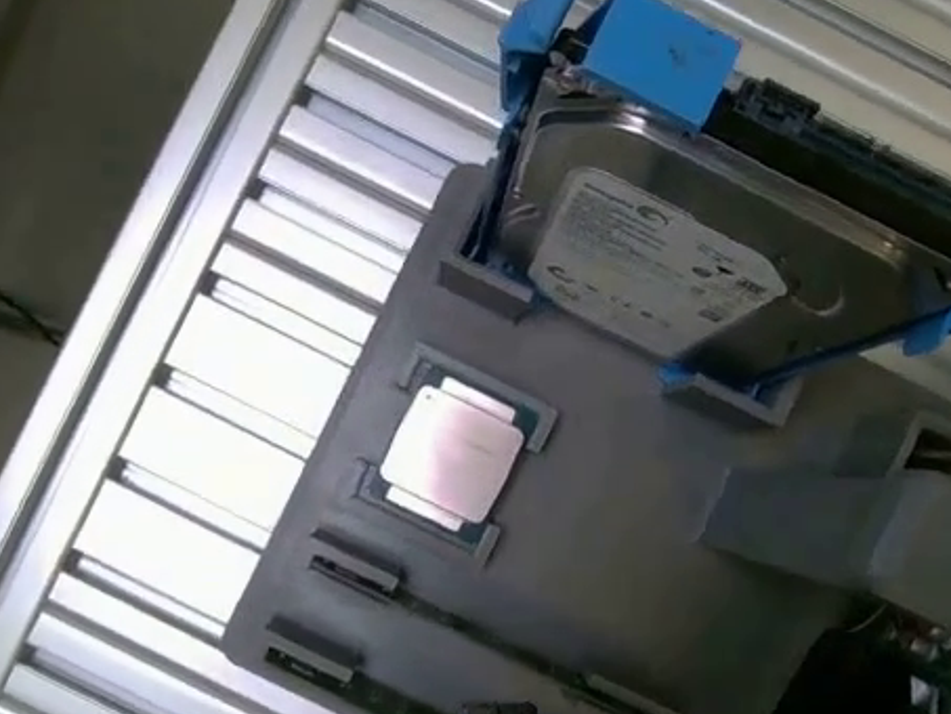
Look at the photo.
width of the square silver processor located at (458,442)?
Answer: 43mm
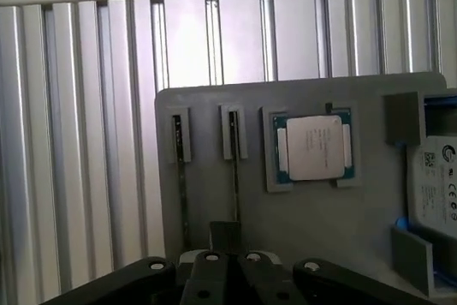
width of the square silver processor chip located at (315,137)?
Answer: 37mm
